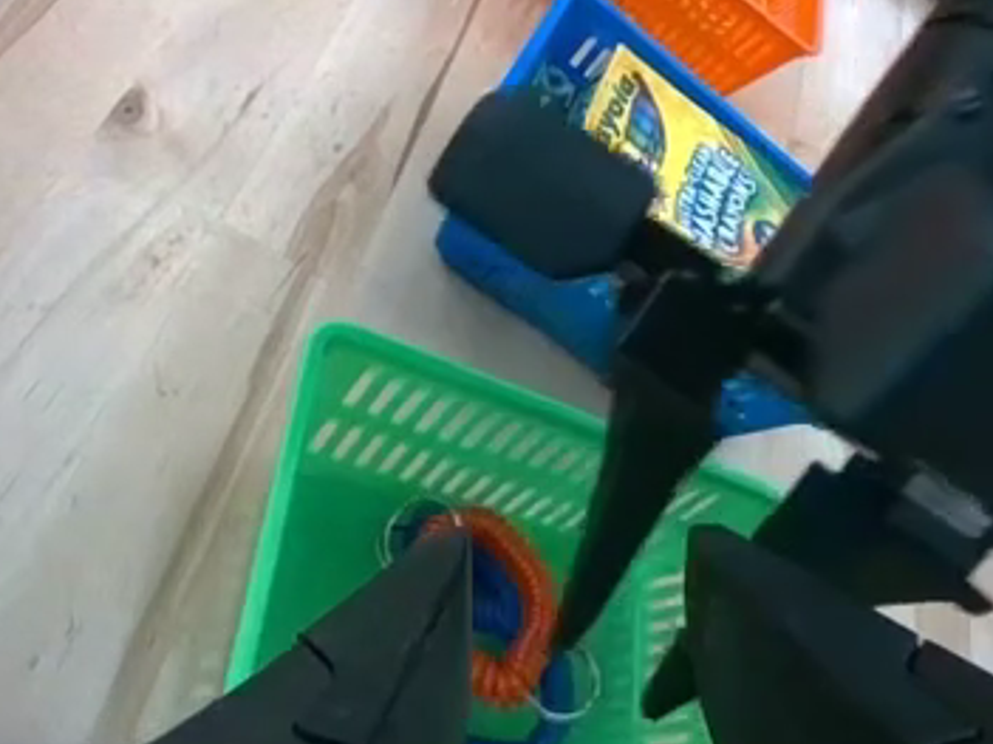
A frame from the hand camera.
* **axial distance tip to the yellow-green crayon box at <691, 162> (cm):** 24.2
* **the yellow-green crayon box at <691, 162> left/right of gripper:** right
